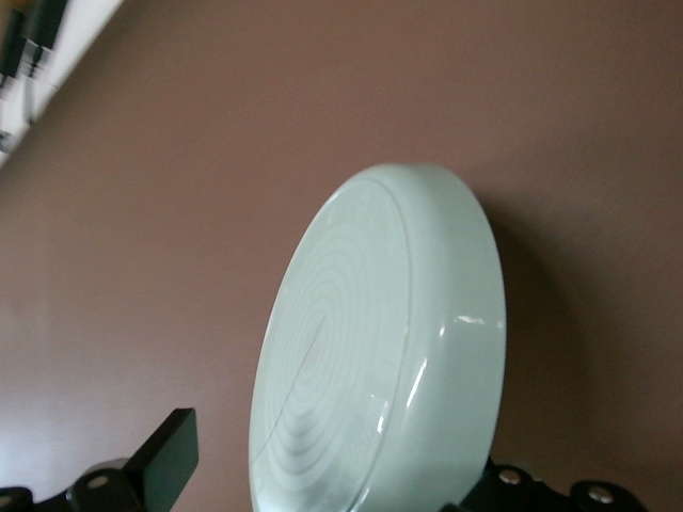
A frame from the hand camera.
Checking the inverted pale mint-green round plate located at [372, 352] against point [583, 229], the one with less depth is the inverted pale mint-green round plate located at [372, 352].
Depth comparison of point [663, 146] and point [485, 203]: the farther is point [485, 203].
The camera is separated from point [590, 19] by 7.5 inches.
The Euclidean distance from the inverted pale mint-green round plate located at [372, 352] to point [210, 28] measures 14.4 inches.
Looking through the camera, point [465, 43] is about 8.9 inches away.
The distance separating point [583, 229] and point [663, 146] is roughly 1.7 inches.
